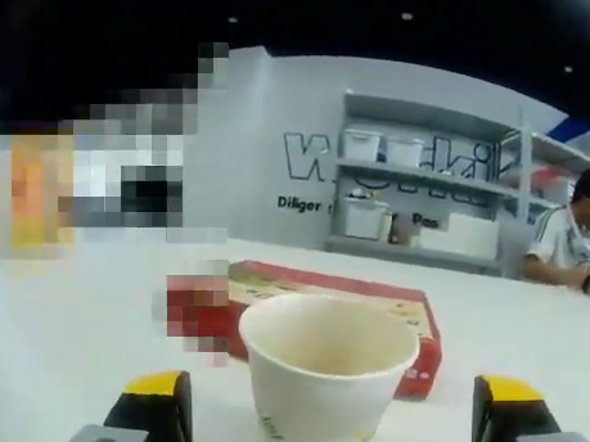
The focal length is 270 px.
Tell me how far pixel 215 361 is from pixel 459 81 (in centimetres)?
320.4

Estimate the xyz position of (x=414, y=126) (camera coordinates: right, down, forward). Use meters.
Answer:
(1.111, -0.942, 2.311)

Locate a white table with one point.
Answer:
(588, 355)

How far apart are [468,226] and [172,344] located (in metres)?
2.179

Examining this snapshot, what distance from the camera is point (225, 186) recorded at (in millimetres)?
2589

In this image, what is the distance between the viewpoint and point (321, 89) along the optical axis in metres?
2.456

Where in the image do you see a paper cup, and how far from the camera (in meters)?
[328,400], 0.067 meters

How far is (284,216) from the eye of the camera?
2519 millimetres

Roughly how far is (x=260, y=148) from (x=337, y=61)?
121.8 centimetres

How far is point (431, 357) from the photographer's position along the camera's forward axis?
0.498 ft

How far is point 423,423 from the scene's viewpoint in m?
0.115

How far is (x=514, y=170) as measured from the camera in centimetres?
183.9

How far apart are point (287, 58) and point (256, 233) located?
1.847 meters

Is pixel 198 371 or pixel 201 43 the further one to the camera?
pixel 201 43

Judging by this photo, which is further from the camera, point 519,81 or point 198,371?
point 519,81

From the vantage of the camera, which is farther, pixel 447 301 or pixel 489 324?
pixel 447 301

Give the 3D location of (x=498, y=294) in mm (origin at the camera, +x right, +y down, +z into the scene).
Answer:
(397, 139, 407)

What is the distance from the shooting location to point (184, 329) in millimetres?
218

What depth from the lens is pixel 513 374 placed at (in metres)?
0.149
